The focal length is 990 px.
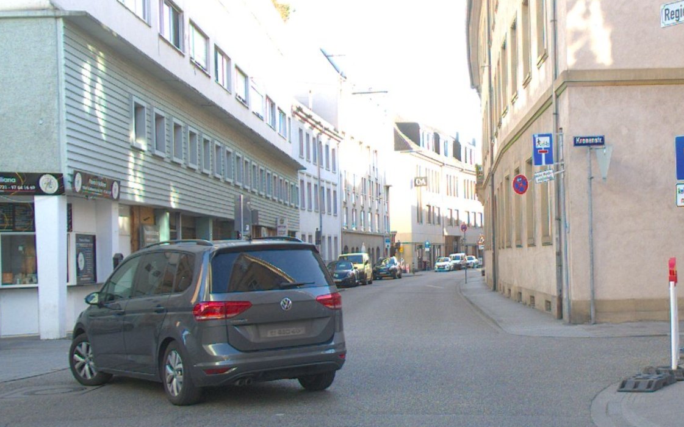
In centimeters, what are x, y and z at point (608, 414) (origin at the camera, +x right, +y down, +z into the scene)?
(252, 182, 912)

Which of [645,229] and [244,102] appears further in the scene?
[244,102]

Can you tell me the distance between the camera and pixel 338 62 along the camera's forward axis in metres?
73.4

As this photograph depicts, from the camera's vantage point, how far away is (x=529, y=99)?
1050 inches

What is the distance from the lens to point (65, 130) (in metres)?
20.8

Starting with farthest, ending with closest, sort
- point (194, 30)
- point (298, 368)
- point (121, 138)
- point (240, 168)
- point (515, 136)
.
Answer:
1. point (240, 168)
2. point (194, 30)
3. point (515, 136)
4. point (121, 138)
5. point (298, 368)

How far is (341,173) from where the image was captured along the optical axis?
72.1m

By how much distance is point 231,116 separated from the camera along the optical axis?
35.3m

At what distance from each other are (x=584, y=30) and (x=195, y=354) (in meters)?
13.3

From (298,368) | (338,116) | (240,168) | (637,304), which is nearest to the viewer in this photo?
(298,368)

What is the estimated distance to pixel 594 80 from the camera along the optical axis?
790 inches

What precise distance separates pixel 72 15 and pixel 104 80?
101 inches

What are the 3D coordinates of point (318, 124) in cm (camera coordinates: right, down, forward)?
(-146, -540, 6381)

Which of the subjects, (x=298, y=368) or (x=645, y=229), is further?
(x=645, y=229)

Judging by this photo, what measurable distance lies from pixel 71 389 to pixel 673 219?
508 inches

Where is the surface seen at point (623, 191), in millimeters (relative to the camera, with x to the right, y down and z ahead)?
(5822, -433, 20011)

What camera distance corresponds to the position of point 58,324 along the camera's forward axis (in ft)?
68.0

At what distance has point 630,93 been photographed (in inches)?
790

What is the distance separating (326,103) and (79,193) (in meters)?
52.4

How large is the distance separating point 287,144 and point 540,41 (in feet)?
100

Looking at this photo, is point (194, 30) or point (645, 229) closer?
point (645, 229)

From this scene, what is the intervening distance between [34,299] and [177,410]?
13348 millimetres

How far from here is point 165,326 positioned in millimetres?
10211
